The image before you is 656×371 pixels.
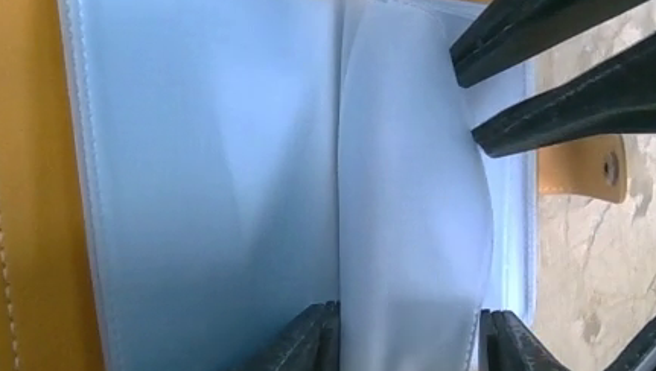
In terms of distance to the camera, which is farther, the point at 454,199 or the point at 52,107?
the point at 454,199

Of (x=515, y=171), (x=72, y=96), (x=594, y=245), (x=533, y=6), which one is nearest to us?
(x=72, y=96)

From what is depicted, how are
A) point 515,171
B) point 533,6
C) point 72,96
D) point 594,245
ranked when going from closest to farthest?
point 72,96 → point 533,6 → point 515,171 → point 594,245

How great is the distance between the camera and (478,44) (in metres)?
0.15

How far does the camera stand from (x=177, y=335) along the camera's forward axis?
4.89 inches

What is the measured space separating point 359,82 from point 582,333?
0.511 ft

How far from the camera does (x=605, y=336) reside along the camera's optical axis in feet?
0.83

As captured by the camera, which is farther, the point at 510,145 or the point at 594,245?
the point at 594,245

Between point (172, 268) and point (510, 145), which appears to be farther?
point (510, 145)

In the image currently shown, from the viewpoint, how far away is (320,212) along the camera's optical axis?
0.15m

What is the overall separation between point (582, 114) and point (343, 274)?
0.06m

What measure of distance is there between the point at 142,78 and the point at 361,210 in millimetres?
53

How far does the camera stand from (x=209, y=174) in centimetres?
12.8

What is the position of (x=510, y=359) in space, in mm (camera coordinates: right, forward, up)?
(31, 108, -30)

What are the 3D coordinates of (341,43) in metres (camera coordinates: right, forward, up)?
(0.004, 0.151, 0.032)

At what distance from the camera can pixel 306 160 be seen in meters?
0.14

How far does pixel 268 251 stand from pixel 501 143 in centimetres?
5.7

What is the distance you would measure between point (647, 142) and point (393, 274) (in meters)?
0.18

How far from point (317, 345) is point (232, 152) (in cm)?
4.1

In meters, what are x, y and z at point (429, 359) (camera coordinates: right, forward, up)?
(0.022, 0.139, -0.038)

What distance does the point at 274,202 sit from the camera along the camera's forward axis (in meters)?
0.14

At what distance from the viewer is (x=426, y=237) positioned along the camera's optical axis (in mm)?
144

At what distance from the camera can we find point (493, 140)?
0.15 metres
